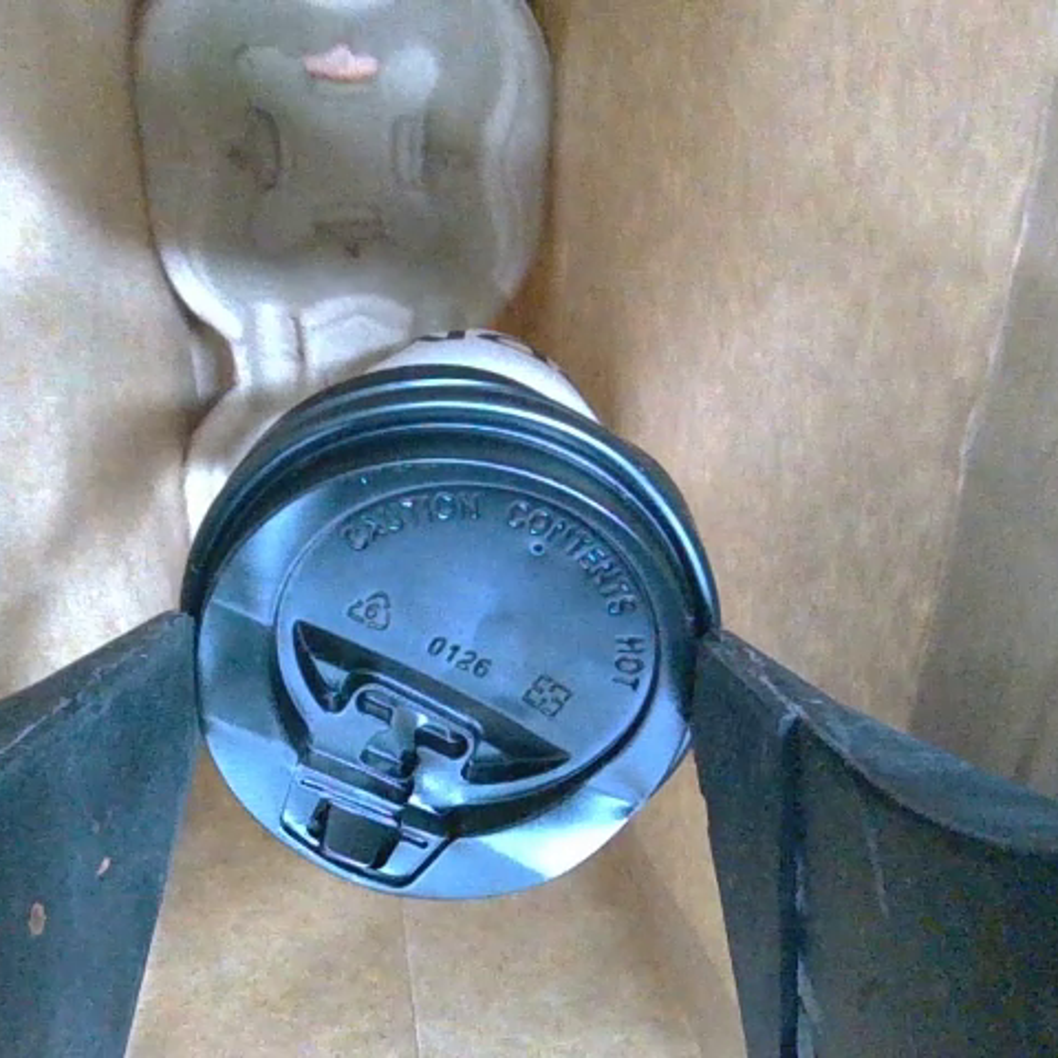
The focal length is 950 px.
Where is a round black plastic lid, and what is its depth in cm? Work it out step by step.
Location: (455, 605)
Opposite edges: (207, 519), (682, 756)
Size in the image = sqrt((682 - 207)^2 + (756 - 519)^2) = 531 px
Actual size: about 8.0 cm
Depth = focal length * actual size / size in the image = 950 * 8.0 / 531 = 14.3 cm
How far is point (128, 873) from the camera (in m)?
0.115
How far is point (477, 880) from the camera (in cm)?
15.2
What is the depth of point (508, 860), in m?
0.151
